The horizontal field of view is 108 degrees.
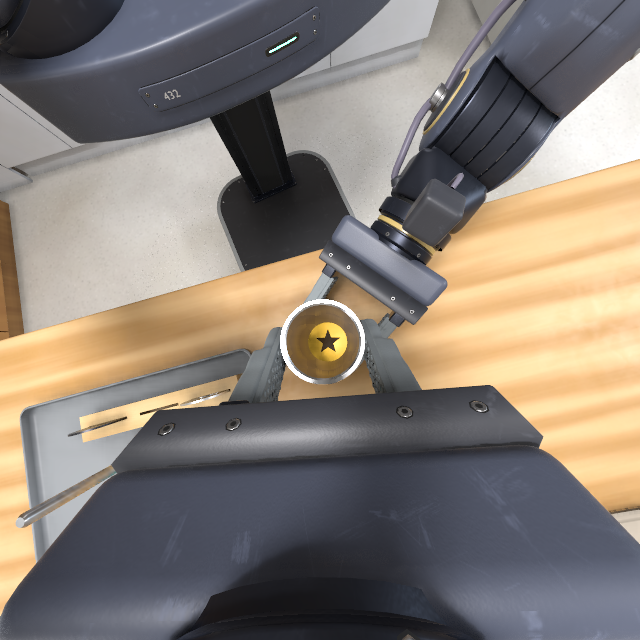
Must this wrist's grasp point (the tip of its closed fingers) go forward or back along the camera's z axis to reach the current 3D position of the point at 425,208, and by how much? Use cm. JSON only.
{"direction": "back", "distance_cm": 3.9}

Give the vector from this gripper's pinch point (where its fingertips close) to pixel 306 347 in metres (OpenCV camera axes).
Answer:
(-0.016, 0.018, 0.077)

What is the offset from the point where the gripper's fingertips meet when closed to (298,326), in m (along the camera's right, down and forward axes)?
(-0.018, -0.006, 0.009)

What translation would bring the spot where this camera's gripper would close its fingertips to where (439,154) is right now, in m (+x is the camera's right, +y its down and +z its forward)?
(0.089, -0.137, 0.013)

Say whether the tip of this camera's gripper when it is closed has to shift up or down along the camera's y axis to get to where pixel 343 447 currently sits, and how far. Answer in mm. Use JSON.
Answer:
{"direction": "down", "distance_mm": 21}

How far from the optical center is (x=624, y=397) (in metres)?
0.267

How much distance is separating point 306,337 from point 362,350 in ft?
0.373

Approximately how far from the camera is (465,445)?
5.7 cm

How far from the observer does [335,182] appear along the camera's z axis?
2.882 feet

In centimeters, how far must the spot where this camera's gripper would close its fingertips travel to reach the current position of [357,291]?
15.1

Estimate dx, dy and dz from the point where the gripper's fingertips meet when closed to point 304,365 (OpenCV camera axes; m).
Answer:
(-0.013, 0.021, 0.002)

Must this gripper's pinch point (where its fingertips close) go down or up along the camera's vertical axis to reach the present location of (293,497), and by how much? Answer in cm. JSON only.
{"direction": "down", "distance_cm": 2.6}

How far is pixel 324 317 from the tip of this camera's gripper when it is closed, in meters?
0.052

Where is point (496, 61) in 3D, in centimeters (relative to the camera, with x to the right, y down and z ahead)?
(11.3, -16.5, 14.8)

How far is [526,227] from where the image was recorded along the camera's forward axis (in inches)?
11.54

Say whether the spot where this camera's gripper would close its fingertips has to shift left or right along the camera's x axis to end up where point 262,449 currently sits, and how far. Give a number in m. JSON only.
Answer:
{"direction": "left", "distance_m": 0.017}

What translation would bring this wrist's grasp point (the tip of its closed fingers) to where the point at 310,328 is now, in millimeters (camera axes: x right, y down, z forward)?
(-12, -2, 79)

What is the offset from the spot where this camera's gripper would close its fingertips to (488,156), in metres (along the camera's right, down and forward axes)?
(0.120, -0.130, 0.005)

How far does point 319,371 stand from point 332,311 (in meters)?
0.045

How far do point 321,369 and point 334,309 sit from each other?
5.5 cm
